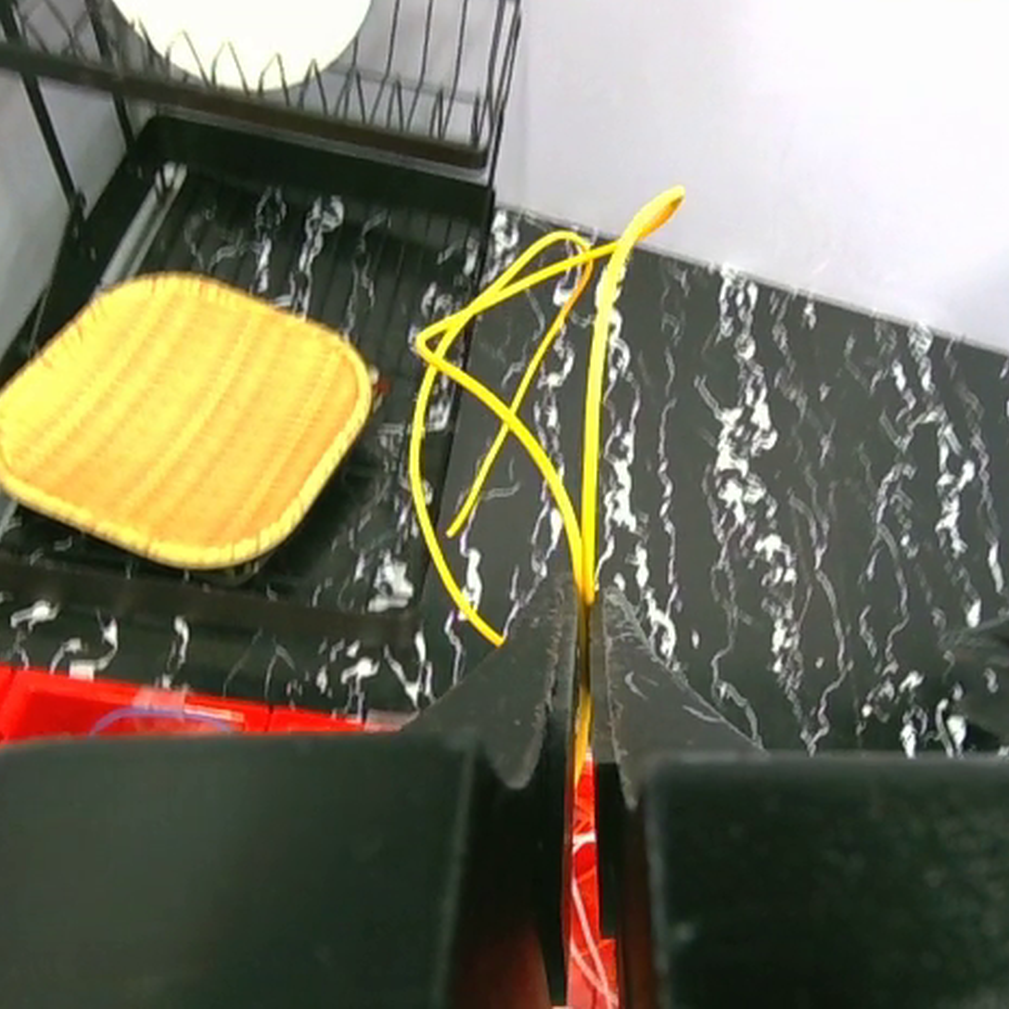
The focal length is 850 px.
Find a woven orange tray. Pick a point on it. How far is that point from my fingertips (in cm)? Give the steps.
Where the fingertips would meet: at (591, 606), depth ~ 14.9 cm
Woven orange tray: at (187, 417), depth ~ 55.2 cm
Ahead = object depth - fingertip depth = 55.2 - 14.9 = 40.3 cm
Right of the fingertips ~ -27.0 cm
Down from the fingertips ~ -7.1 cm
Total distance = sqrt(ahead**2 + right**2 + down**2) = sqrt(40.3**2 + (-27.0)**2 + (-7.1)**2) = 49.0 cm
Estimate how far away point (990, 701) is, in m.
0.643
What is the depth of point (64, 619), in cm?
49.5
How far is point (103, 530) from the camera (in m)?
0.483
